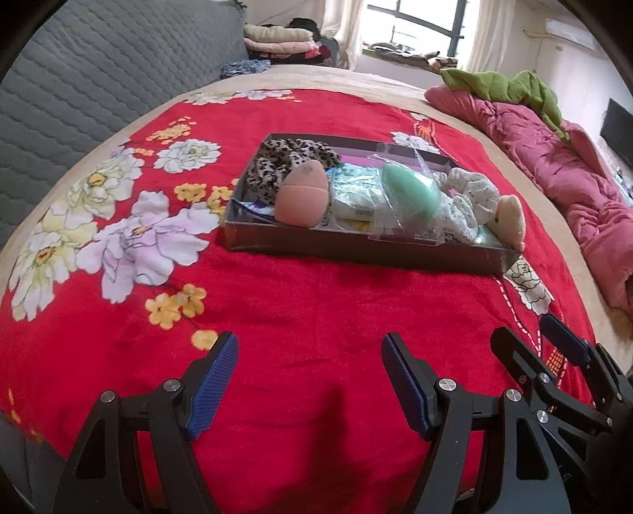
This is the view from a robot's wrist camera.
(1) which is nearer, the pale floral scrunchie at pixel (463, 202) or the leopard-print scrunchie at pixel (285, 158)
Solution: pale floral scrunchie
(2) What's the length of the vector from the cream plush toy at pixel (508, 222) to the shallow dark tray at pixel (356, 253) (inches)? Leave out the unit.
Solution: 6.5
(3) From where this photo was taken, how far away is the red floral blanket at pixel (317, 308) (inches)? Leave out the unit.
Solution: 7.0
